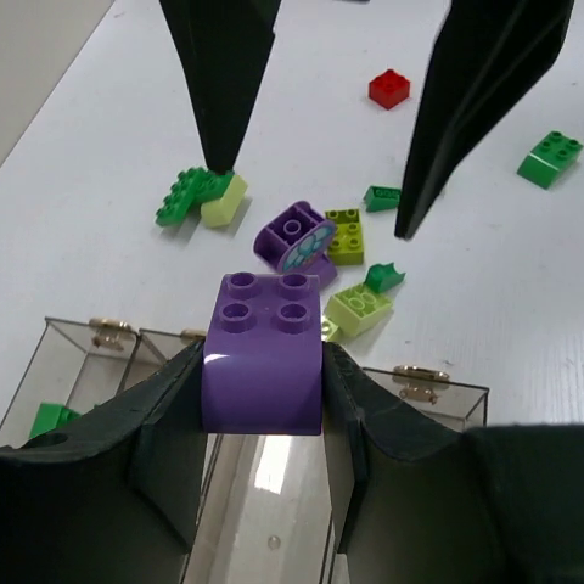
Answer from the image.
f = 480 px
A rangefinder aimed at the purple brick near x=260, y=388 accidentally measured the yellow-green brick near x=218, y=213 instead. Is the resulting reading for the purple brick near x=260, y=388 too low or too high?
too high
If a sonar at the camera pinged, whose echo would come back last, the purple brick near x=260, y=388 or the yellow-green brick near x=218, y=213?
the yellow-green brick
